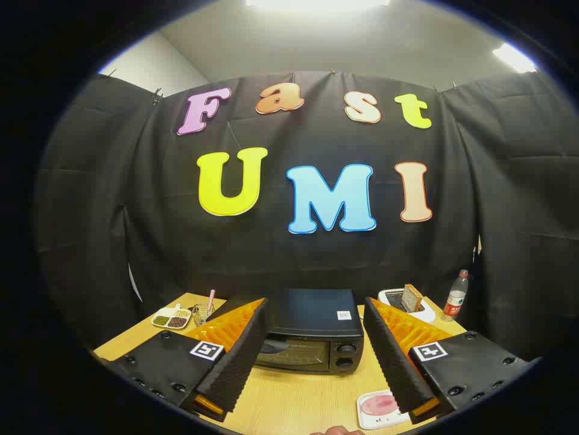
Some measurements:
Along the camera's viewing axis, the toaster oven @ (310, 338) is 11.4 inches out.
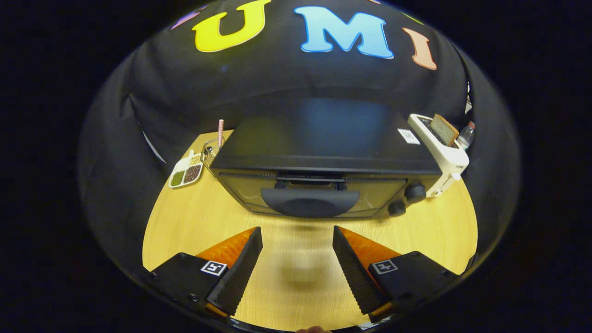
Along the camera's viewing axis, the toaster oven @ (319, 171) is 6.0 inches out.
